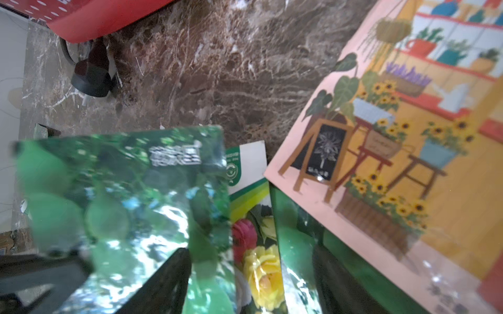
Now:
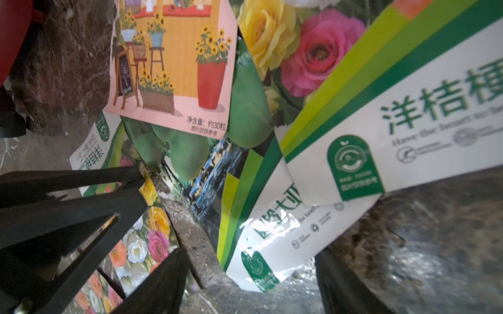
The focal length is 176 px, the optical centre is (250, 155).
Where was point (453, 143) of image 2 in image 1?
out of view
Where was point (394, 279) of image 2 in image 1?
out of view
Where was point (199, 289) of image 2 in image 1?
out of view
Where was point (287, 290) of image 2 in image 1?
out of view
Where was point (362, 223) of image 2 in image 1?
out of view
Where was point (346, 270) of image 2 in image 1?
on the gripper
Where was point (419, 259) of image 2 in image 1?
out of view
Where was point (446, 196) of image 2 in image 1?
out of view
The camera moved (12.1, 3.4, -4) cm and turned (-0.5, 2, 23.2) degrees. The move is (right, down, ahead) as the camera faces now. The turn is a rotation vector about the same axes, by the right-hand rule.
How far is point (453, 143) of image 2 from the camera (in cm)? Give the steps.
Same point in image 1: out of view, so can't triangulate
Depth ≈ 6.4 cm
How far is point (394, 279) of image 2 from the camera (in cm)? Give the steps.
Same point in image 1: out of view, so can't triangulate
Depth ≈ 8.3 cm
